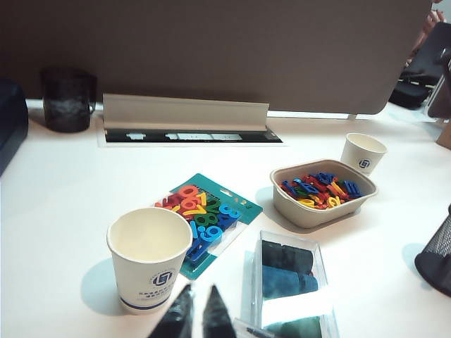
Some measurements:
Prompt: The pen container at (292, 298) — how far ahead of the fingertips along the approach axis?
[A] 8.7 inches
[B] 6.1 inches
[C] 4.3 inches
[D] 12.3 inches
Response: [B]

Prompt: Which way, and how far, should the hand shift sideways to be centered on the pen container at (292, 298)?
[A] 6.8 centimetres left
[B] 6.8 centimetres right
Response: [B]

